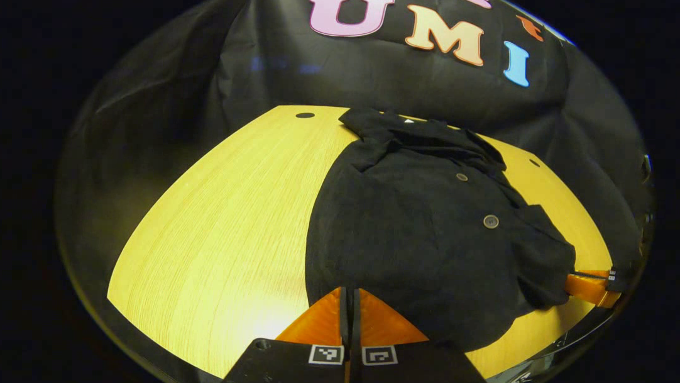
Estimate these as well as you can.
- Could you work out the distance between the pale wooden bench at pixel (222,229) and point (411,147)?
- Approximately 30.8 cm.
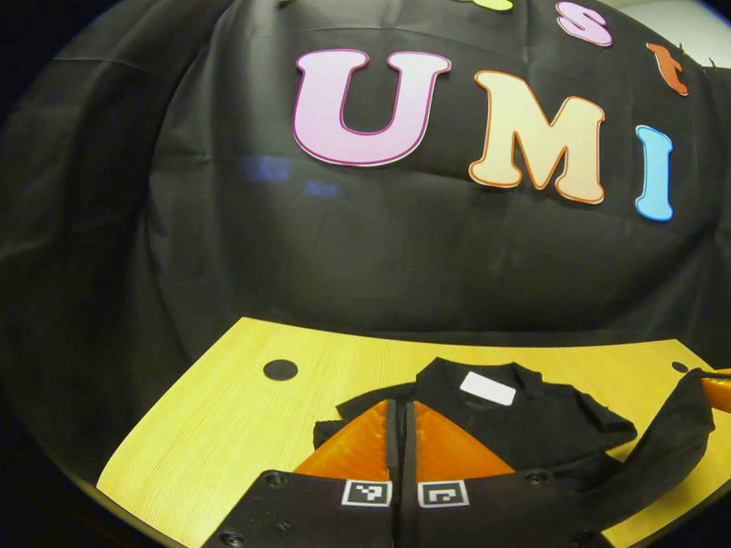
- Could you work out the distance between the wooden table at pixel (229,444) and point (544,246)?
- Approximately 65.7 cm.
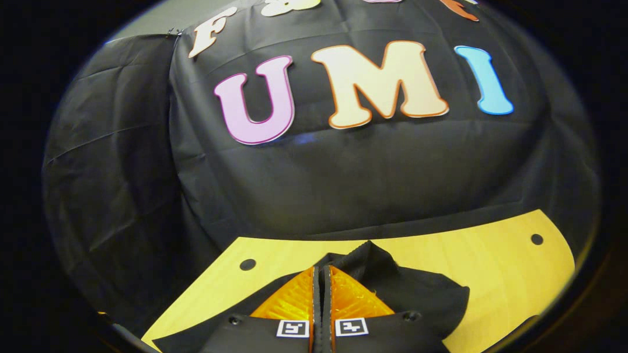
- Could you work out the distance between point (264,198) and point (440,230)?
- Approximately 62.7 cm.
